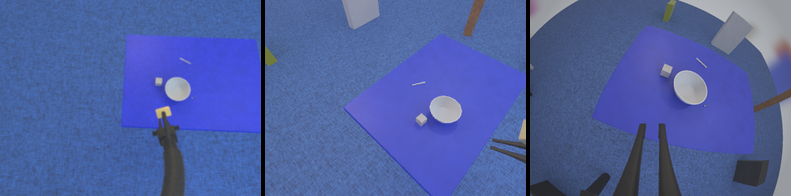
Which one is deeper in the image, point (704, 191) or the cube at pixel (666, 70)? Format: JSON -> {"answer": "point (704, 191)"}
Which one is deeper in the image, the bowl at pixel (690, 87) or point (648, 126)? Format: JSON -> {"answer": "bowl at pixel (690, 87)"}
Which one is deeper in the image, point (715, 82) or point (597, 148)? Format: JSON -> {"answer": "point (597, 148)"}
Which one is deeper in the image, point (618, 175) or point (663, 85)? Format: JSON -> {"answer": "point (618, 175)"}
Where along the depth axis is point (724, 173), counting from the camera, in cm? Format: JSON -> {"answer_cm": 92.1}
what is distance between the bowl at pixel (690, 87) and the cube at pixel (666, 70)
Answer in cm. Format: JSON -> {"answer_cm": 10.4}
